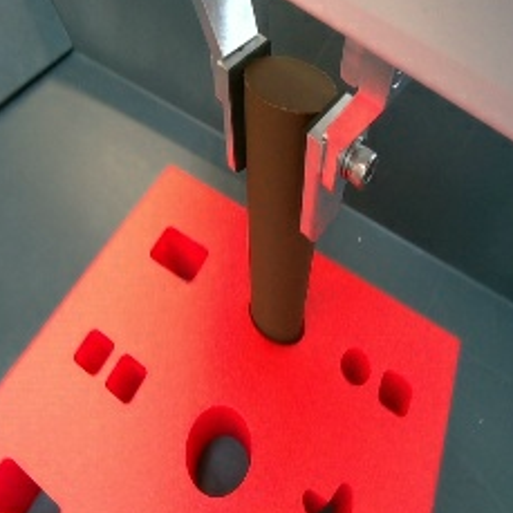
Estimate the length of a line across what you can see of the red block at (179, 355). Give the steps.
Actual size ≈ 26.2 cm
Opposite edges: (23, 355), (455, 355)
Apparent size = 455 - 23 = 432 px
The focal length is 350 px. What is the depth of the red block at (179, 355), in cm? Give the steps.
Distance = focal length * actual size / apparent size = 350 * 26.2 / 432 = 21.2 cm
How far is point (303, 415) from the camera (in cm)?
19.7
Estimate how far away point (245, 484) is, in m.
0.180
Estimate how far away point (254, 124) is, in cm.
13.1
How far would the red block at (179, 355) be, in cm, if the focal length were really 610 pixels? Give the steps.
Distance = focal length * actual size / apparent size = 610 * 26.2 / 432 = 37.0 cm
